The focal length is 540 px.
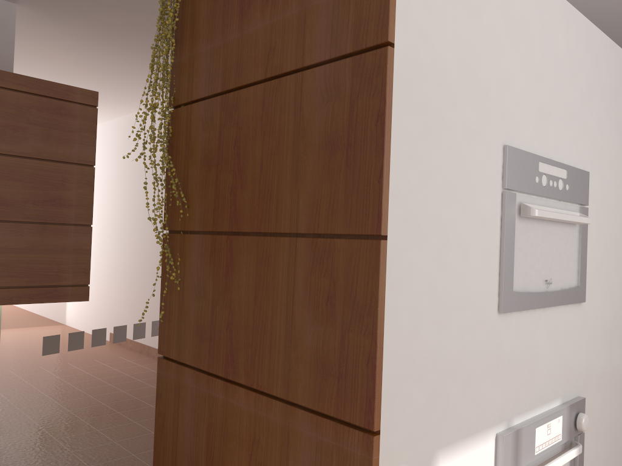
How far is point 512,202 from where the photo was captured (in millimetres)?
1478

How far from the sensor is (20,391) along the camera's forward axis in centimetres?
398

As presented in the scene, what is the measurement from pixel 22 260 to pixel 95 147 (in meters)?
0.73

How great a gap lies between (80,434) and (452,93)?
9.69 feet

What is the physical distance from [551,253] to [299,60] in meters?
0.98

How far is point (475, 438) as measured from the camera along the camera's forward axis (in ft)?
4.52

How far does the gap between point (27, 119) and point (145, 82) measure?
191 cm

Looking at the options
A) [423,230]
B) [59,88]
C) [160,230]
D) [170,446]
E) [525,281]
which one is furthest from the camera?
[160,230]

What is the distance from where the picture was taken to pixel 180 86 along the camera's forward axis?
1704mm

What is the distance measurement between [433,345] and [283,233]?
1.47 ft

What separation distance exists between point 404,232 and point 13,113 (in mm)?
2459

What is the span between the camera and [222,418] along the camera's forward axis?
1472 millimetres

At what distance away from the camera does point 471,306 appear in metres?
1.35

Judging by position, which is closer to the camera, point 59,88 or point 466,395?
point 466,395

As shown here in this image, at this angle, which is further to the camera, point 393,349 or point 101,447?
point 101,447

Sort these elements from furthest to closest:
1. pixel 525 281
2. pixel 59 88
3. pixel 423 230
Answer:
pixel 59 88 → pixel 525 281 → pixel 423 230

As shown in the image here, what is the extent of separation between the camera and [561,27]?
5.64 feet

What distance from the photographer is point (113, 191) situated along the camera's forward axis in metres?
6.06

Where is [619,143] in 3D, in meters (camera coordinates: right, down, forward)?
(1.22, -0.35, 2.13)

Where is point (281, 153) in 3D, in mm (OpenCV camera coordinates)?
(-73, -197, 1338)

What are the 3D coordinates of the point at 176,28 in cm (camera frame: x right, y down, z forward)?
(-42, -63, 166)

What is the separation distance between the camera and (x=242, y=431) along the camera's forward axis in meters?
1.41

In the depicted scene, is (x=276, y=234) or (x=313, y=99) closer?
(x=313, y=99)
